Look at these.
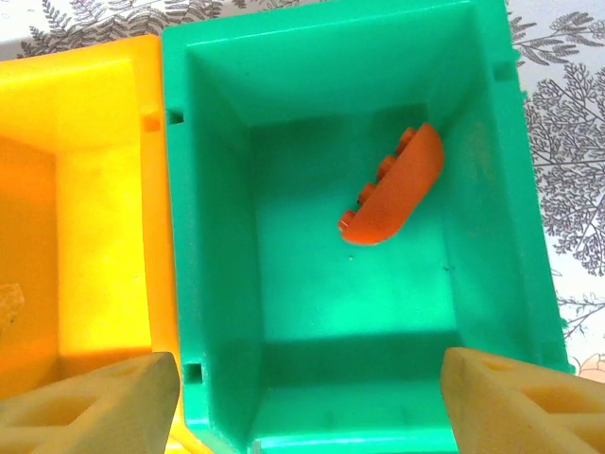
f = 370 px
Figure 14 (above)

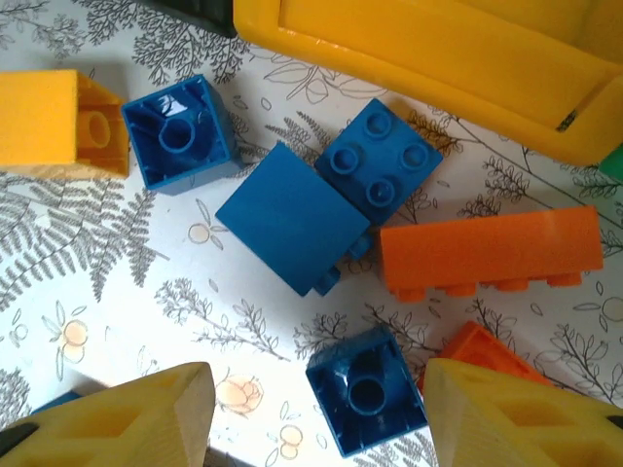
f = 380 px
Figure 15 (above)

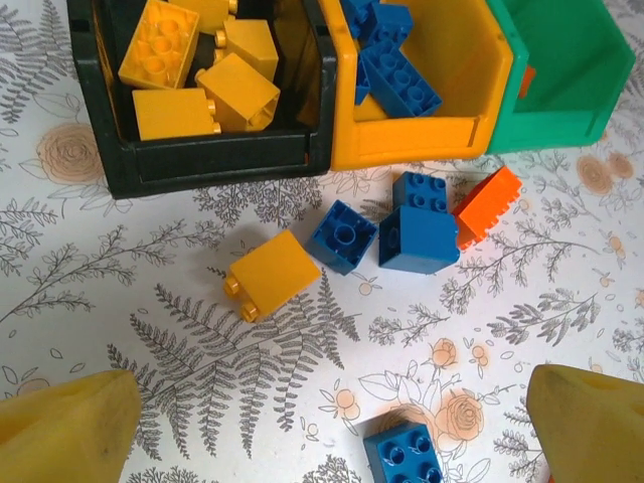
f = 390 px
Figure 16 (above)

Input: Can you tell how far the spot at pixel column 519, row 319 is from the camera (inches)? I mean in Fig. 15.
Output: 6 in
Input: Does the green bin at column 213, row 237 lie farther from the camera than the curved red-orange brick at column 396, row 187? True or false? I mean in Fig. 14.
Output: false
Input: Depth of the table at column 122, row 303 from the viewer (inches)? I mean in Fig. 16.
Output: 8 in
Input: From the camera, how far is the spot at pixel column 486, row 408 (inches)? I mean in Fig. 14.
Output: 3 in
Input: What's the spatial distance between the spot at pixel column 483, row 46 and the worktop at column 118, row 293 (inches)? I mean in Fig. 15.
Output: 6 in
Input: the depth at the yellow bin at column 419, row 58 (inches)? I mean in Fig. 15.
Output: 4 in
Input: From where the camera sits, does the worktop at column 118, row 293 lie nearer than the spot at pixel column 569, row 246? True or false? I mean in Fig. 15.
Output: false
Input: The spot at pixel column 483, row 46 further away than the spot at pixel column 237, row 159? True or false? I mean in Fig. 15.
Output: false
